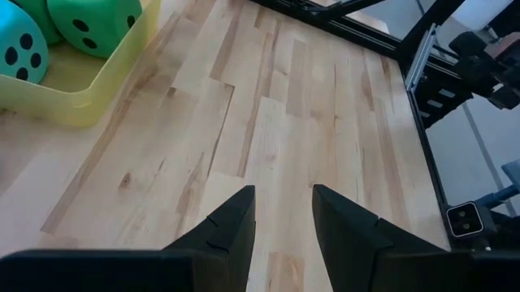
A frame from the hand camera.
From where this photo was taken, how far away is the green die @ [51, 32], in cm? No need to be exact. 32
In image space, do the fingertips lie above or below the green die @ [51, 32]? below
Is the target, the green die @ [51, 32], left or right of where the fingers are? left
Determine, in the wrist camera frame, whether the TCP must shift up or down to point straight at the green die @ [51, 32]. up
